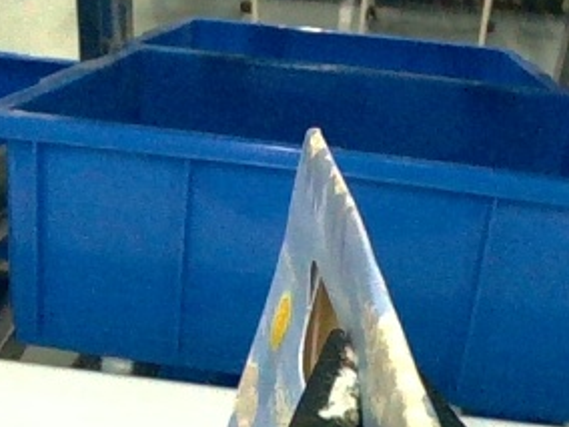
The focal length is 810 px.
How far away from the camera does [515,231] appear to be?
1.622 ft

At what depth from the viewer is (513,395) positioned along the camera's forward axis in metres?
0.537

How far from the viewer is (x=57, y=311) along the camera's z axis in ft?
1.824

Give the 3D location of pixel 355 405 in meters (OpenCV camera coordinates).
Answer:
(0.007, 0.019, 0.082)

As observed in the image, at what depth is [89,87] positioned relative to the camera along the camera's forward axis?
673mm

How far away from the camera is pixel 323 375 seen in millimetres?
86

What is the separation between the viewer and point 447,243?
1.647 ft

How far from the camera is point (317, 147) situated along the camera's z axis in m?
0.146

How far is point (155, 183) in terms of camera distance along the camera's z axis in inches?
20.14

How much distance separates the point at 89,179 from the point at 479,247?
9.82 inches

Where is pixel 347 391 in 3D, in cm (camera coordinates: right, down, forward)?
(0.6, 1.8, 8.4)

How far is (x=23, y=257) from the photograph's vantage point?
1.802 ft

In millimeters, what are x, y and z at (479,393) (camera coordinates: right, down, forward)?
(128, 119, 539)

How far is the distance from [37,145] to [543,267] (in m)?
0.326
